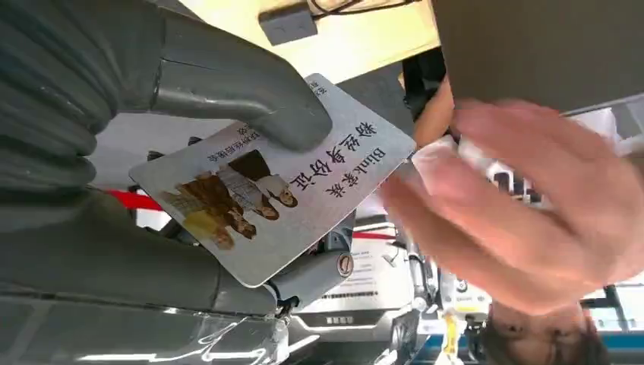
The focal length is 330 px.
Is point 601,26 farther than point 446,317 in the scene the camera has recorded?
No

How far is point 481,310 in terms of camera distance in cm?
183.9

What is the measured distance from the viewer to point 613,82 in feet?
0.673

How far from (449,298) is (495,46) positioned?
193.6cm

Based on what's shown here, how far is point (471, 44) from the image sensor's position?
26.1cm

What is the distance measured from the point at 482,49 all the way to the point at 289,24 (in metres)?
0.278

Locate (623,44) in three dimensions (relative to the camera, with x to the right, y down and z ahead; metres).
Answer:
(0.194, -0.090, 0.210)

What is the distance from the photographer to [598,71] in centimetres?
21.2

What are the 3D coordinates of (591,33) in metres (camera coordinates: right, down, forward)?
(0.183, -0.103, 0.221)

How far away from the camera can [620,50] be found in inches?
8.25

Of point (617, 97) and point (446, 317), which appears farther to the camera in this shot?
point (446, 317)

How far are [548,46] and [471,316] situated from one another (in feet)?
6.491

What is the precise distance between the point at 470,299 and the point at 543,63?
192.4cm

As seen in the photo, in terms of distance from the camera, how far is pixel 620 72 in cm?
20.5

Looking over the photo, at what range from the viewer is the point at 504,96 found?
0.235 m

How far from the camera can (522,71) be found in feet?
0.770
